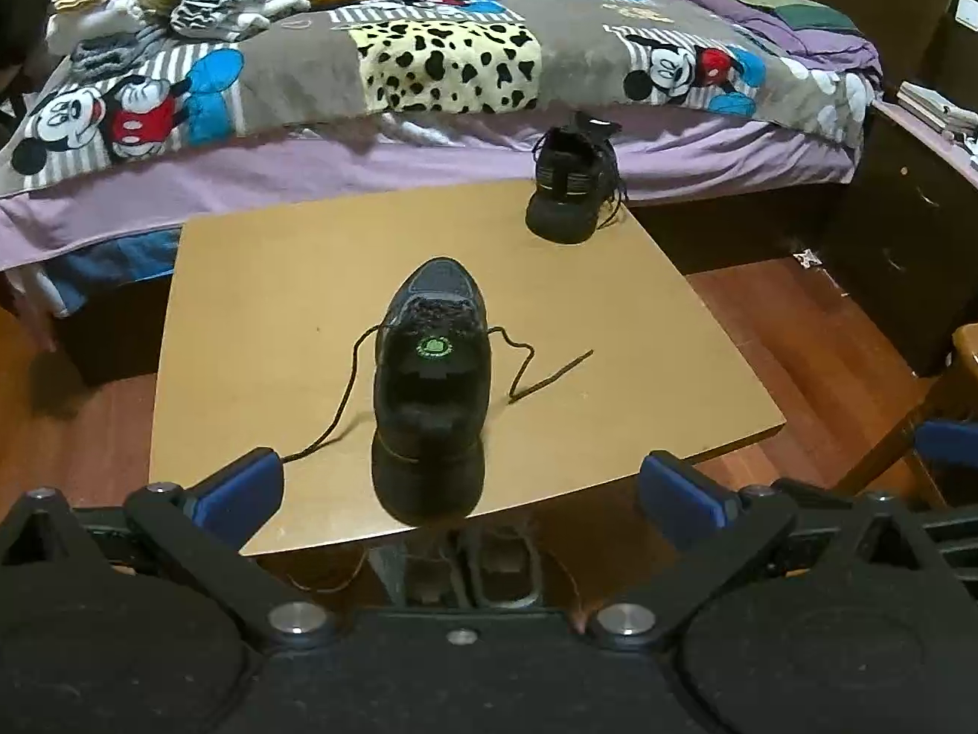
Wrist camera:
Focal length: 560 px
Figure out whether the bed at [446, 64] or the black shoe is nearer the camera.
The black shoe.

Looking at the picture, what's the actual width of the black shoe?
9.3 centimeters.

How far off is the wooden table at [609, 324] from whoever took this picture?
61.3 centimeters.

